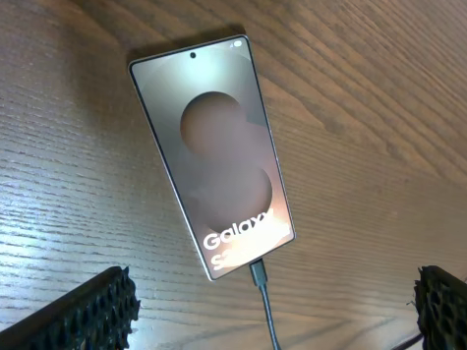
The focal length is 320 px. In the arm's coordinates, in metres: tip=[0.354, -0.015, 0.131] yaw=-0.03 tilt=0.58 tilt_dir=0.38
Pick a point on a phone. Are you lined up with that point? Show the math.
Phone: at (196, 81)
Spot straight below the gripper: (164, 180)
Gap right in the picture ≈ 0.021 m
Gap up in the picture ≈ 0.064 m
Picture right, in the arm's axes = (cos(yaw), sin(yaw)) = (cos(-0.03), sin(-0.03)) = (1.000, -0.030)
Picture up, in the arm's axes = (-sin(yaw), cos(yaw)) = (0.030, 1.000)
Move = gap right * picture right + gap up * picture up = 0.021 * (1.000, -0.030) + 0.064 * (0.030, 1.000) = (0.023, 0.063) m
Goal = tip + move = (0.354, -0.015) + (0.023, 0.063) = (0.377, 0.048) m
Distance to move = sqrt(0.023^2 + 0.063^2) = 0.067 m
Lined up (within 0.02 m)? 0.067 >= 0.02, so no
